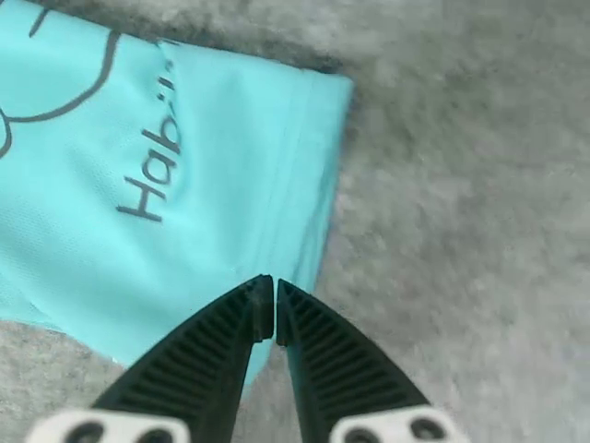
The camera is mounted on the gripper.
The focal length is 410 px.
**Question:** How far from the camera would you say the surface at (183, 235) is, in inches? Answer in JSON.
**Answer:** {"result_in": 6.8}

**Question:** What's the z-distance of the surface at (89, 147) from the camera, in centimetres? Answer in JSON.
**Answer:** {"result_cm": 16.2}

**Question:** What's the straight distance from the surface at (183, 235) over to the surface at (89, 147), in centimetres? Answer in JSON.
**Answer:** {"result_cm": 4.9}

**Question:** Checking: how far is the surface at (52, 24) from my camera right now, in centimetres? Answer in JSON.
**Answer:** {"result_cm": 14.8}

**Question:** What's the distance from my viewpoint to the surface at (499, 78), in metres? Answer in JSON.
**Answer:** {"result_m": 0.165}

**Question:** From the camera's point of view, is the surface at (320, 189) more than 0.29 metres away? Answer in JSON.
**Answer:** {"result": false}

